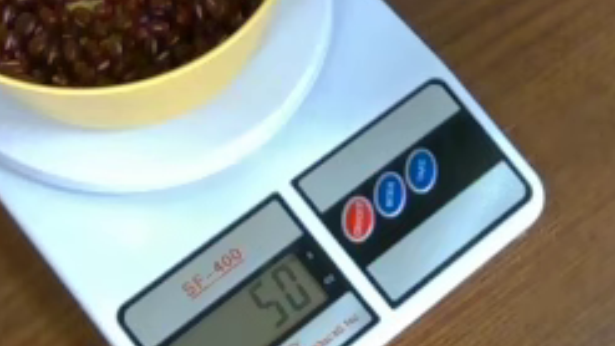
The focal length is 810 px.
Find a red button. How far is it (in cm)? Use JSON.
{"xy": [357, 210], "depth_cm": 27.8}
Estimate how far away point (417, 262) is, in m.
0.28
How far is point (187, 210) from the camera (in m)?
0.27
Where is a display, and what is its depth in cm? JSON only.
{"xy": [262, 314], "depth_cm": 26.8}
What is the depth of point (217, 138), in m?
0.27
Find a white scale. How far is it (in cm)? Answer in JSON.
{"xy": [257, 230], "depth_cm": 27.2}
